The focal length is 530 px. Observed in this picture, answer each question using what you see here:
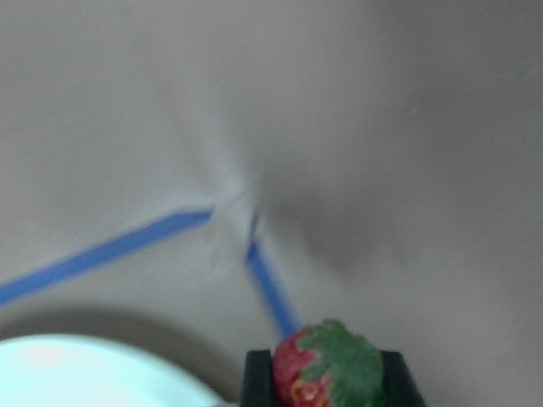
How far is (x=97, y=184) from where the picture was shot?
24.2 centimetres

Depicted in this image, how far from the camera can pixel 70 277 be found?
0.813 feet

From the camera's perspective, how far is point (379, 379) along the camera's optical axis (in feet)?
0.44

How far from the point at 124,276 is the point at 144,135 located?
0.217 ft

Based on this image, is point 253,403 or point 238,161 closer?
point 253,403

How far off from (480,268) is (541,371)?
0.190 ft

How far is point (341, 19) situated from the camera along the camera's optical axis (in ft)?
0.75

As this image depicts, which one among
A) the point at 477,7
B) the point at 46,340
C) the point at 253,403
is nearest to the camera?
the point at 253,403

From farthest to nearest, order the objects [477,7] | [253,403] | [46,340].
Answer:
1. [46,340]
2. [477,7]
3. [253,403]

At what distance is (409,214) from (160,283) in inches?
4.70

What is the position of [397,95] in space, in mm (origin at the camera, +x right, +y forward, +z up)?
(55, 230, 47)

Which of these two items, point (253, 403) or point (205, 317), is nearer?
point (253, 403)

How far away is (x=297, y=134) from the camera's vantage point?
0.23m

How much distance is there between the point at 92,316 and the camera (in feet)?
0.82

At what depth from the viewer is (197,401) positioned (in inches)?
9.82

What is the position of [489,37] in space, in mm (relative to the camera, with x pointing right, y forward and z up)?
(94, 226, 71)

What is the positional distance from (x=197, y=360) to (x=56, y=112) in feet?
0.43

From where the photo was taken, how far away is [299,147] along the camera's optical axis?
0.23 metres

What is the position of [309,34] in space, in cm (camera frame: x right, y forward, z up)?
(1.7, 22.9, 7.3)

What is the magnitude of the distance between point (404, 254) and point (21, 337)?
0.18 metres

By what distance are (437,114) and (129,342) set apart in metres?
0.18

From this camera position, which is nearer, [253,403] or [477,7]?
[253,403]

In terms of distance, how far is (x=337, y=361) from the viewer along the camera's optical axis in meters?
0.14
